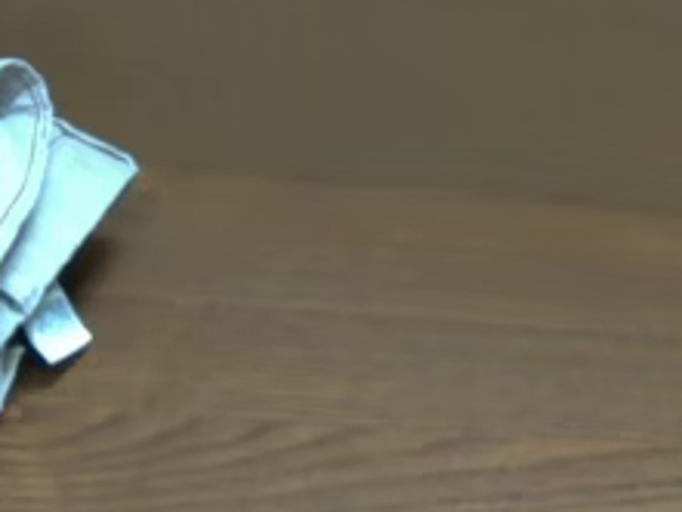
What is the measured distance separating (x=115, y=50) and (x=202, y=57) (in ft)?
0.161

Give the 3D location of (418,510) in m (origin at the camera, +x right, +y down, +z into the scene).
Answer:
(0.028, 0.094, 0.366)

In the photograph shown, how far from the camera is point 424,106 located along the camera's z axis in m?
0.603

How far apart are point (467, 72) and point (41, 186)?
281mm

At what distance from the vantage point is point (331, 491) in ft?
1.216

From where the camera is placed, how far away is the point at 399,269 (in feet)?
1.737

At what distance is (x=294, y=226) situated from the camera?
563 mm

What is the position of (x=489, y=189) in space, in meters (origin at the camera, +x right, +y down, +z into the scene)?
(0.093, -0.041, 0.635)

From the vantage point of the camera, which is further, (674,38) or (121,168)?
(674,38)

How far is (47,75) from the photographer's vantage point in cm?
57.8

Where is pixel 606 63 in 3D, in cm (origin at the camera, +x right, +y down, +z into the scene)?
(15.6, -11.3, 59.6)

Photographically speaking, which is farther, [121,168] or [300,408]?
[121,168]

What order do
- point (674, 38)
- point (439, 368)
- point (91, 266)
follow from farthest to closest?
point (674, 38) → point (91, 266) → point (439, 368)

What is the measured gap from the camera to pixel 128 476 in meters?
0.364

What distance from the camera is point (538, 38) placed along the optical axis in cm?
58.5

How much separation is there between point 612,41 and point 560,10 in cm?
3.8

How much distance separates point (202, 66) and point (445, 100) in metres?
0.145

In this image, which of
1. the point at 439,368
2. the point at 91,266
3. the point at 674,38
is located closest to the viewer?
the point at 439,368

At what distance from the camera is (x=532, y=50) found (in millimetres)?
588

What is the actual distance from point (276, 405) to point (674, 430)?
0.565 feet

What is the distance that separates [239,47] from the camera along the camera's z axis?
22.69 inches

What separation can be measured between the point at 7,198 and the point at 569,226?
347 mm

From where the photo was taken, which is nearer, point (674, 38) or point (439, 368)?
point (439, 368)
